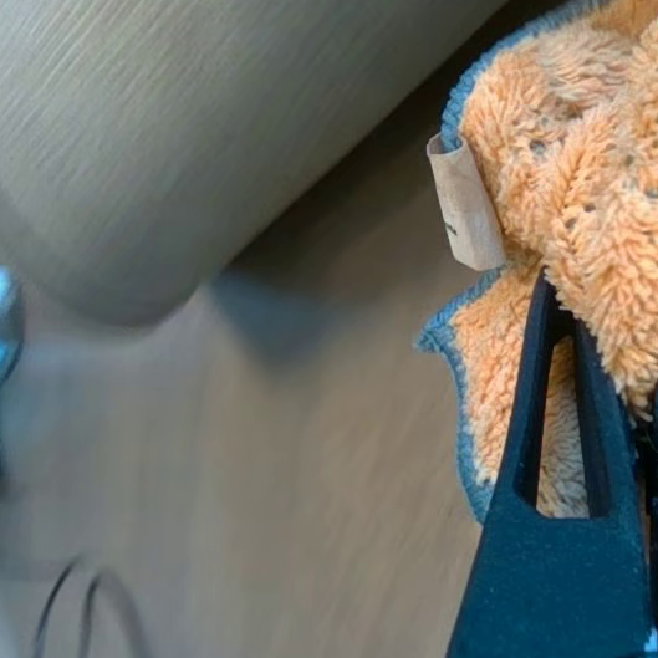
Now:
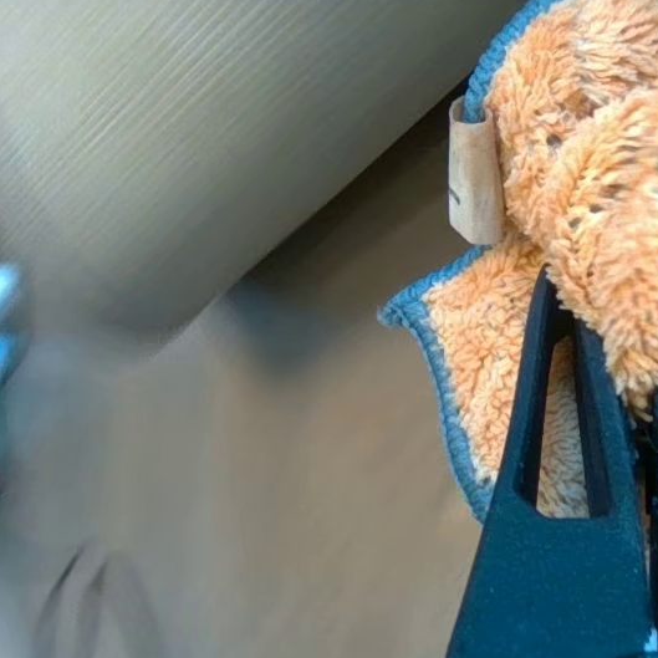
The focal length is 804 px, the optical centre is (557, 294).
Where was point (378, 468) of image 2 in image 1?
[386, 474]
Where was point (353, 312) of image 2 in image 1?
[358, 299]
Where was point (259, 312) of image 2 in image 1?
[255, 305]
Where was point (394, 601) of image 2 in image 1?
[403, 624]
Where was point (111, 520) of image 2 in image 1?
[105, 529]
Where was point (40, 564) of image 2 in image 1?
[35, 573]
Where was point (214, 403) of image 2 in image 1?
[209, 404]
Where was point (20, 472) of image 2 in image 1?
[16, 478]
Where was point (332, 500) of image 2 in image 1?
[335, 510]
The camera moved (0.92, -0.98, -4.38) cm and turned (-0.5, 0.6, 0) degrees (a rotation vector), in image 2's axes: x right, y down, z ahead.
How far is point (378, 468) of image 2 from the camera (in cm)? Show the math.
In image 1: (386, 474)
Lens distortion: small
With the camera's turn undone = (386, 474) rotated by (0.5, -0.6, 0) degrees = (378, 467)
Shift in y = 467 - 468 = -1 px, too small to triangulate
Estimated depth: about 39.6 cm
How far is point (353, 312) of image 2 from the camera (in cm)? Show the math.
In image 1: (358, 299)
Lens distortion: small
With the camera's turn undone = (358, 299) rotated by (0.5, -0.6, 0) degrees = (349, 292)
Shift in y = 292 - 312 = -20 px
Pixels from centre = 292 - 294 = -2 px
Depth = (focal length * move down - pixels from centre * move ahead) / shift = (804 * (-0.98) - (-2) * (-4.38)) / (-20) = (-787.92 - 8.76) / (-20) = -796.68 / (-20) = 39.8 cm
